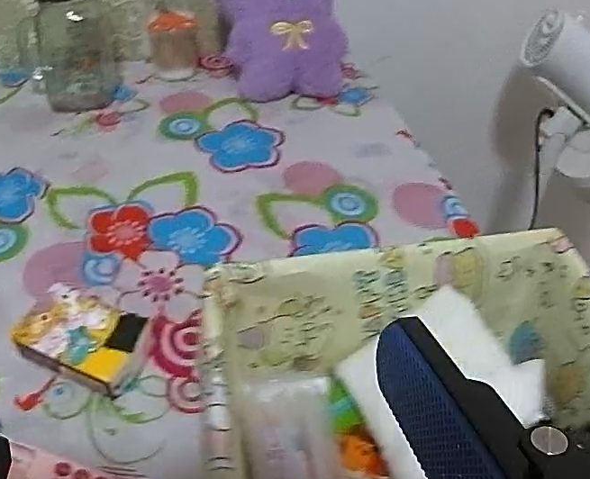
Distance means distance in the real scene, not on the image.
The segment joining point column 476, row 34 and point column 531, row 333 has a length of 60.2 cm.
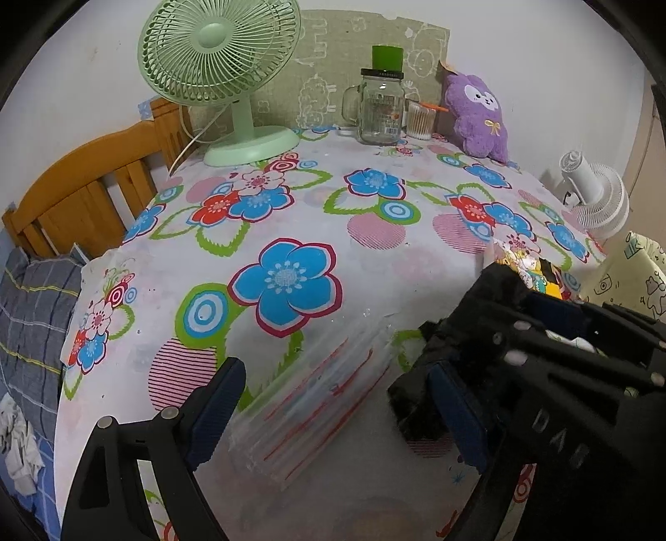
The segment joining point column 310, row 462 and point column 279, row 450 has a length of 2.3 cm.
